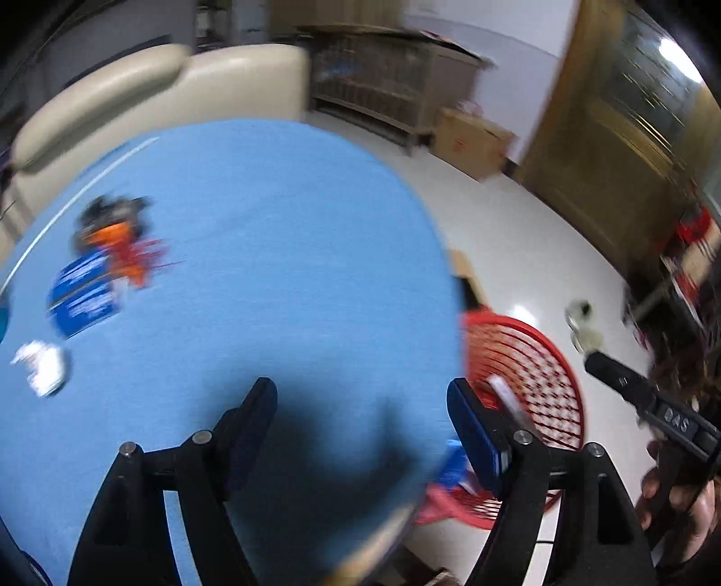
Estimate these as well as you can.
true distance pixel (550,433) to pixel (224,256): 452 mm
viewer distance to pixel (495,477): 62 mm
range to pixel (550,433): 280 mm
